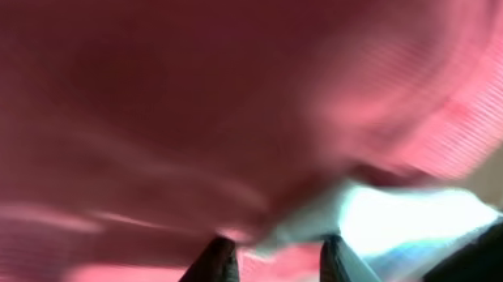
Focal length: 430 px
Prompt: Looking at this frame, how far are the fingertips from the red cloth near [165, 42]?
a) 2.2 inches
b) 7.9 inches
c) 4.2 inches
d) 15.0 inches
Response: a) 2.2 inches

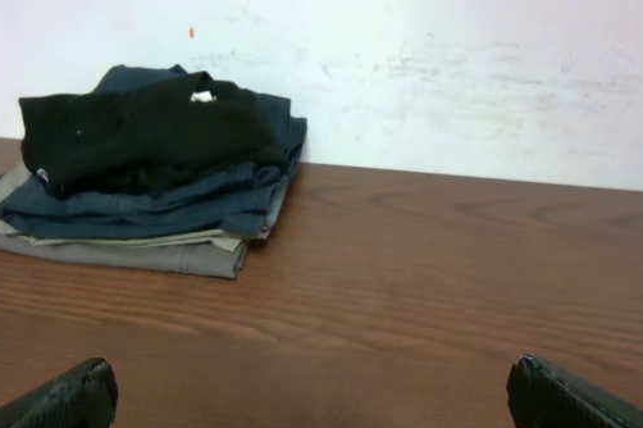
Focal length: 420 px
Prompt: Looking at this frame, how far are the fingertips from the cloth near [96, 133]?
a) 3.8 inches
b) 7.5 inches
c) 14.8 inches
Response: c) 14.8 inches

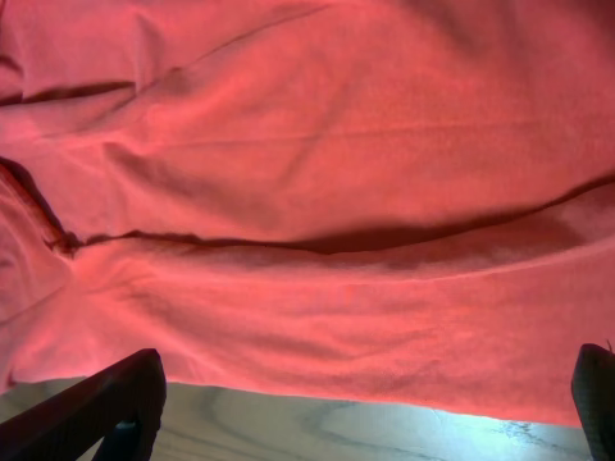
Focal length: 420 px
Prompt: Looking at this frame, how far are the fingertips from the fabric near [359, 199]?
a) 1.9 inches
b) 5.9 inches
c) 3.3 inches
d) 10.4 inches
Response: b) 5.9 inches

